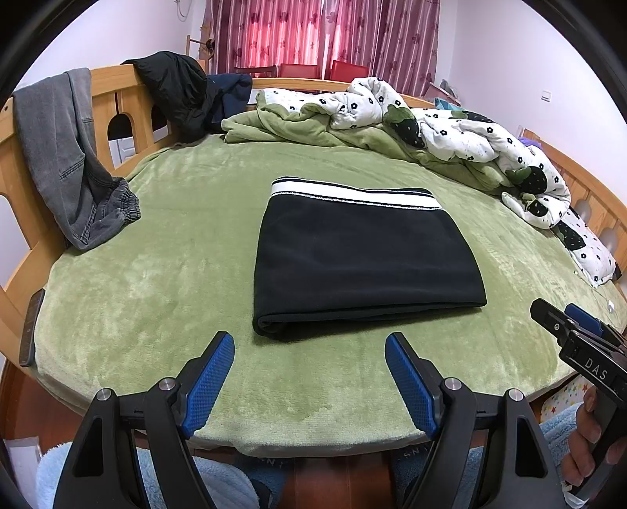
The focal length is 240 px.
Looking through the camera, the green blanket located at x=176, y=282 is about 296 millimetres away.
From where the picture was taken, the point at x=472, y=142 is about 606 millimetres away.
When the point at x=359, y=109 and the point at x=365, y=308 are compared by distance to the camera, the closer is the point at x=365, y=308.
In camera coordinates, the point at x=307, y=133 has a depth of 756 millimetres.
